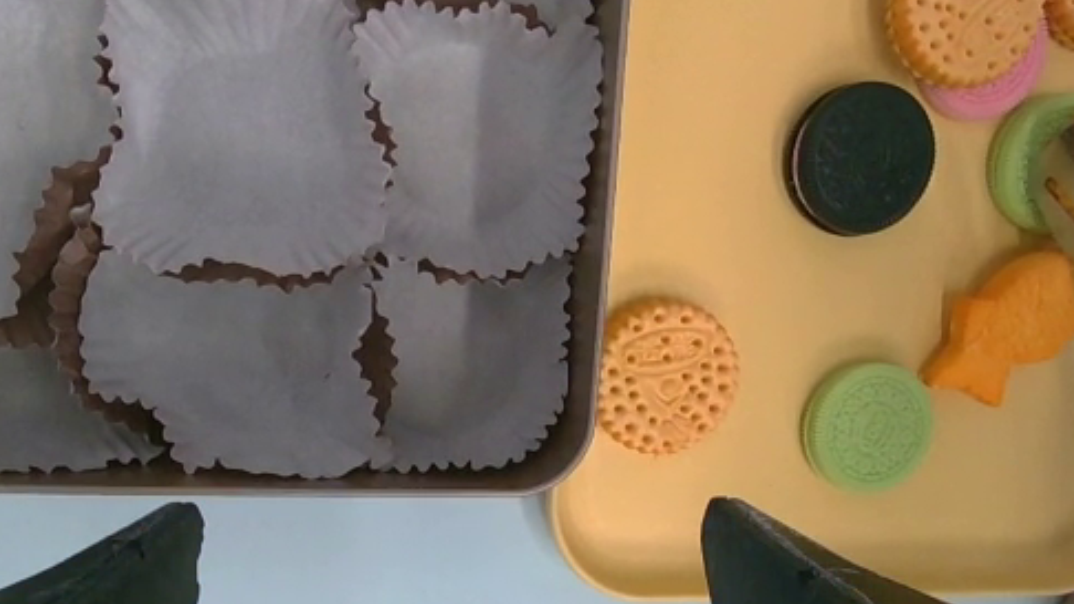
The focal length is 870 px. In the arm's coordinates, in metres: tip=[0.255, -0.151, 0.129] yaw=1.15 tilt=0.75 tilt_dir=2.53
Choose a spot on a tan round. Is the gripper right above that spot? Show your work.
Tan round: at (670, 357)
Where the gripper would land: (397, 432)
Error right in the picture ≈ 0.086 m
Error up in the picture ≈ 0.018 m
Picture right, in the arm's axes = (cos(yaw), sin(yaw)) = (cos(1.15), sin(1.15)) = (0.408, 0.913)
Picture up, in the arm's axes = (-sin(yaw), cos(yaw)) = (-0.913, 0.408)
Move = error right · picture right + error up · picture up = 0.086 · (0.408, 0.913) + 0.018 · (-0.913, 0.408) = (0.019, 0.086) m
Target = tip + move = (0.255, -0.151) + (0.019, 0.086) = (0.274, -0.065) m
Length of the move = √(0.019² + 0.086²) = 0.088 m
Lined up (within 0.02 m)? 0.088 ≥ 0.02, so no
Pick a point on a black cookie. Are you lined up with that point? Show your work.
Black cookie: at (862, 144)
Where the gripper would land: (397, 432)
Error right in the picture ≈ 0.146 m
Error up in the picture ≈ 0.082 m
Picture right, in the arm's axes = (cos(yaw), sin(yaw)) = (cos(1.15), sin(1.15)) = (0.408, 0.913)
Picture up, in the arm's axes = (-sin(yaw), cos(yaw)) = (-0.913, 0.408)
Move = error right · picture right + error up · picture up = 0.146 · (0.408, 0.913) + 0.082 · (-0.913, 0.408) = (-0.015, 0.167) m
Target = tip + move = (0.255, -0.151) + (-0.015, 0.167) = (0.240, 0.016) m
Length of the move = √((-0.015)² + 0.167²) = 0.168 m
Lined up (within 0.02 m)? 0.168 ≥ 0.02, so no
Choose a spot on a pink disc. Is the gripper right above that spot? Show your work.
Pink disc: at (962, 102)
Where the gripper would land: (397, 432)
Error right in the picture ≈ 0.183 m
Error up in the picture ≈ 0.096 m
Picture right, in the arm's axes = (cos(yaw), sin(yaw)) = (cos(1.15), sin(1.15)) = (0.408, 0.913)
Picture up, in the arm's axes = (-sin(yaw), cos(yaw)) = (-0.913, 0.408)
Move = error right · picture right + error up · picture up = 0.183 · (0.408, 0.913) + 0.096 · (-0.913, 0.408) = (-0.013, 0.206) m
Target = tip + move = (0.255, -0.151) + (-0.013, 0.206) = (0.242, 0.055) m
Length of the move = √((-0.013)² + 0.206²) = 0.206 m
Lined up (within 0.02 m)? 0.206 ≥ 0.02, so no
